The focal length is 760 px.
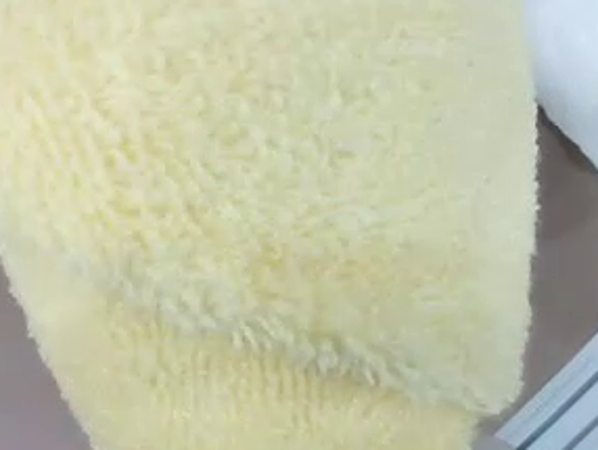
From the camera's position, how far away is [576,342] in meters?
0.29

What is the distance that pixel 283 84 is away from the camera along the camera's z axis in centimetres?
6.7

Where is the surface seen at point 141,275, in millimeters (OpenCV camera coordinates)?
(-15, 5, 71)

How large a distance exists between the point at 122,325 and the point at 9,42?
3.1 centimetres

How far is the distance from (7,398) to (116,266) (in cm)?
23.2

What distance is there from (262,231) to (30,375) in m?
0.23

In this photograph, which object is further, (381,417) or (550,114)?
(550,114)

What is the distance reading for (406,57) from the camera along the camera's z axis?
0.07 meters

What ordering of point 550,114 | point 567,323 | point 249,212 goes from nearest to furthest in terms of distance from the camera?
1. point 249,212
2. point 550,114
3. point 567,323

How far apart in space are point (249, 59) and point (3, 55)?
2.4cm

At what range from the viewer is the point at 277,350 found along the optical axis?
0.08 meters

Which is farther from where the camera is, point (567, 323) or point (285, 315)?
point (567, 323)

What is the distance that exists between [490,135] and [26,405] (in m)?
0.25

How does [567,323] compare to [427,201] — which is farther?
[567,323]

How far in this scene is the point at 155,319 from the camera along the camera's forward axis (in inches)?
2.96

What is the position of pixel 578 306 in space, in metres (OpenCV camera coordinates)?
(0.112, 0.033, 0.289)

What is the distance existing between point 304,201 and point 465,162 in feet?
0.06

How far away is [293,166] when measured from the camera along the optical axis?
0.226ft

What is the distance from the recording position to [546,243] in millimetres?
278

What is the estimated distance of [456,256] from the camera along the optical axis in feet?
0.25

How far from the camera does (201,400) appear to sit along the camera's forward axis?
0.261ft

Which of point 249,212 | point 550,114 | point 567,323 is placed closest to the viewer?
point 249,212

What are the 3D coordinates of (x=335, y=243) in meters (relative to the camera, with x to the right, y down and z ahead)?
(0.003, 0.002, 0.072)
